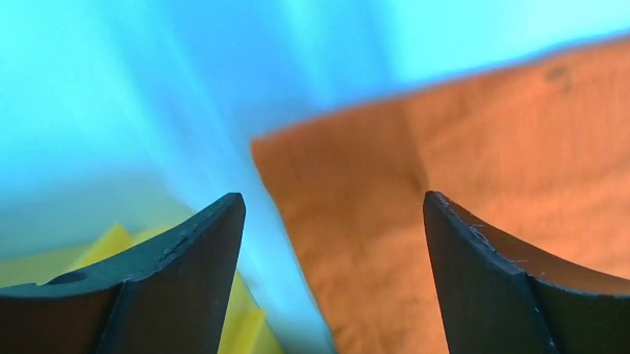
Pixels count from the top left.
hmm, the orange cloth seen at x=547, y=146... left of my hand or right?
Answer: right
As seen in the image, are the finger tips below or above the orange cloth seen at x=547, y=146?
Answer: below
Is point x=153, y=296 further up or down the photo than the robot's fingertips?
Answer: down
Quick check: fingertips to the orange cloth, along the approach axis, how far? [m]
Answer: 0.009
